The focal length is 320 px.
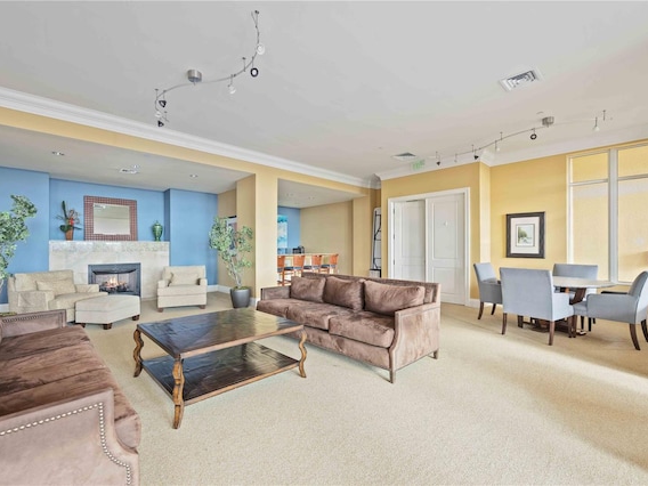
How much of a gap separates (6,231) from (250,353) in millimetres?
3565

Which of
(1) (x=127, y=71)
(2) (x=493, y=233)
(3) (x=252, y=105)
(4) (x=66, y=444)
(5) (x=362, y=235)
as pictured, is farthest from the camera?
(5) (x=362, y=235)

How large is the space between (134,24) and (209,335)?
2.53m

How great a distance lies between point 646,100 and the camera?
149 inches

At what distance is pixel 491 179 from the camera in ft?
20.6

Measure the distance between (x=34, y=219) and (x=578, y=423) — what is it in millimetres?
7940

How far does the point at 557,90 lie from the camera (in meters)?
3.51

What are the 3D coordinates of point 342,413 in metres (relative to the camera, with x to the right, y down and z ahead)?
(0.13, 1.19, 2.22)

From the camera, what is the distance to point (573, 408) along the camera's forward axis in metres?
2.30

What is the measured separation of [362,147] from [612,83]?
3280 mm

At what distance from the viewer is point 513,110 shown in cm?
402

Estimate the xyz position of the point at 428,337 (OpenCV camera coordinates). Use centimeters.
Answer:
(103, 93, 313)

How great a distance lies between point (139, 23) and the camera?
2510 mm

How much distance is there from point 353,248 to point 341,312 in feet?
18.2

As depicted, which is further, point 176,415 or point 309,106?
point 309,106

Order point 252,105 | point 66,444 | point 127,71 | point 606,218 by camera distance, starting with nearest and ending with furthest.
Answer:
point 66,444
point 127,71
point 252,105
point 606,218

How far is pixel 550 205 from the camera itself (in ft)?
18.1

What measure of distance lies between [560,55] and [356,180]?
5.37 m

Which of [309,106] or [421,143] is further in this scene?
[421,143]

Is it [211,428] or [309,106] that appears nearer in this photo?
[211,428]

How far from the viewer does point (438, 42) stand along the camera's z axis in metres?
2.74

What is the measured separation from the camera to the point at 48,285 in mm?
4808

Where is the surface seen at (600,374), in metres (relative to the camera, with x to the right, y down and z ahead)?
(2.53, 1.20, 2.88)
